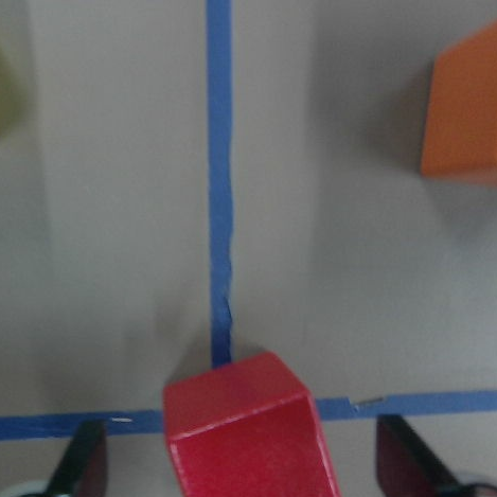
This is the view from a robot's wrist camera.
Operator: how far is the hand from the red block at (243, 428) at the finger tips
Tell me briefly.
Robot: About 0.7 cm.
